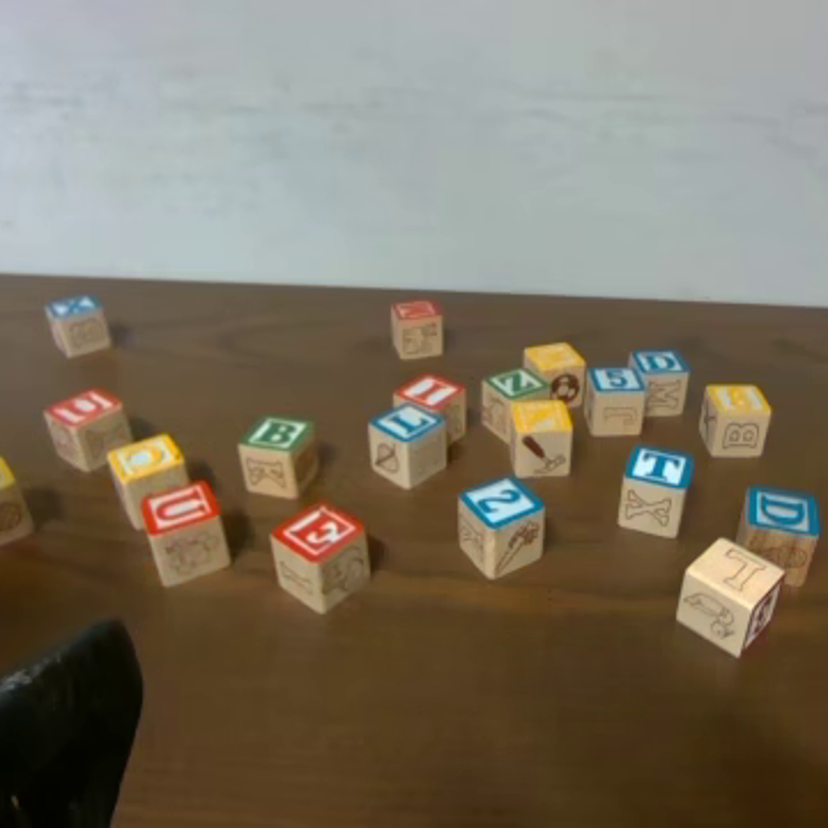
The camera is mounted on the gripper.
If the blue-lettered cube seen at x=502, y=514 were packed so it is in the same image column as the red-lettered cube seen at x=318, y=541, would that mean pushing it left? Yes
To put the blue-lettered cube seen at x=502, y=514 on the opposite side of the red-lettered cube seen at x=318, y=541 in the camera's view, should it be moved left or right? Left
